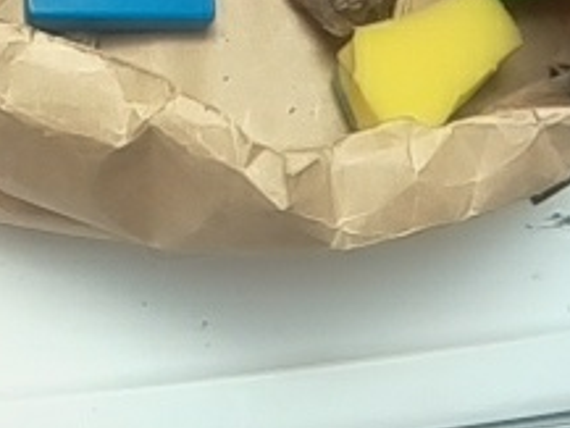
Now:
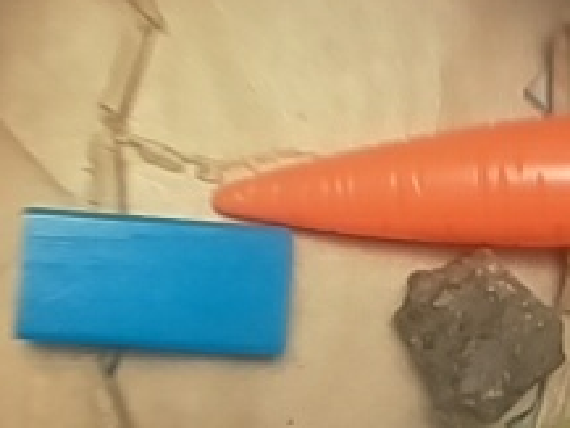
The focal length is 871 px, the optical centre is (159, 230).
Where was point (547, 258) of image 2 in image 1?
out of view
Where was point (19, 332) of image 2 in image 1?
[31, 19]
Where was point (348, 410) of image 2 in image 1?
[263, 63]
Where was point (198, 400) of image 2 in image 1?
[158, 71]
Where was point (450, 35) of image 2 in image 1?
out of view
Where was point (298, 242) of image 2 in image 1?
out of view
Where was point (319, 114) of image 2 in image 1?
out of view
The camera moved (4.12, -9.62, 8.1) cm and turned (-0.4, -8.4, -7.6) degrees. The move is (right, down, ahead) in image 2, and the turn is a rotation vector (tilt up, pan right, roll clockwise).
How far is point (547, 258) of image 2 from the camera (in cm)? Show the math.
Match in image 1: out of view, so can't triangulate
Depth ≈ 19.7 cm
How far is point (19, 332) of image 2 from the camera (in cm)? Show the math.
Match in image 1: (31, 19)
Lens distortion: small
Corrected for the turn = (31, 19) rotated by (0.4, 8.4, 7.6) degrees = (188, 8)
Parallax in y = 8 - 332 = -324 px
Pixels from centre = 8 - 230 = -222 px
Depth = (focal length · move down - pixels from centre · move ahead) / parallax = (871 · (-9.62) - (-222) · 8.1) / (-324) = (-8379.02 - (-1798.2)) / (-324) = -6580.82 / (-324) = 20.3 cm
